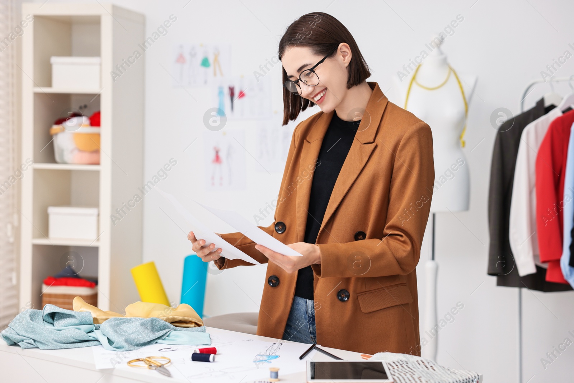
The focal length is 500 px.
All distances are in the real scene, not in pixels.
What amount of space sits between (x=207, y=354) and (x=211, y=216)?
0.59m

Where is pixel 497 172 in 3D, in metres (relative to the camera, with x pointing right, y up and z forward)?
(0.99, 0.09, 2.34)

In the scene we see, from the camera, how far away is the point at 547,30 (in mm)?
2529

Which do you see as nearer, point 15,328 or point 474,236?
point 15,328

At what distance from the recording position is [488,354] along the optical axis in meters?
2.69

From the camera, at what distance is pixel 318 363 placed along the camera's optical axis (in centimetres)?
98

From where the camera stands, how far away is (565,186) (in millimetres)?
2094

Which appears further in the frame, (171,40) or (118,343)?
(171,40)

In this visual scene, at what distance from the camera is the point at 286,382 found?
3.31 feet

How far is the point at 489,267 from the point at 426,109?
0.80 m

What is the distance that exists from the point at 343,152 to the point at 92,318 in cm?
83

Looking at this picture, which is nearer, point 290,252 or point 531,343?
point 290,252

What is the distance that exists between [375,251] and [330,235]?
6.3 inches

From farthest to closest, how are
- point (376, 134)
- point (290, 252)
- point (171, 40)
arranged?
point (171, 40)
point (376, 134)
point (290, 252)

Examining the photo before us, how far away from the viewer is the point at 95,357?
45.2 inches

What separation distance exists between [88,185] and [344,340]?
2377 mm

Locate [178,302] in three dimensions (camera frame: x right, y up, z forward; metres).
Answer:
(-0.66, -0.68, 3.04)

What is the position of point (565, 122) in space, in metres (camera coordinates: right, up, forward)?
(1.23, 0.30, 2.18)

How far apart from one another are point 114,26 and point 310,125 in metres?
1.73

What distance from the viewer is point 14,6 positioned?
2.96 metres

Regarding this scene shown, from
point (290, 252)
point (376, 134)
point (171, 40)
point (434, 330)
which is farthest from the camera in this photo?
point (171, 40)

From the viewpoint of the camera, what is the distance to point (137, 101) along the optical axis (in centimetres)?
305

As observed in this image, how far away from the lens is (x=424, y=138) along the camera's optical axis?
1.29 metres
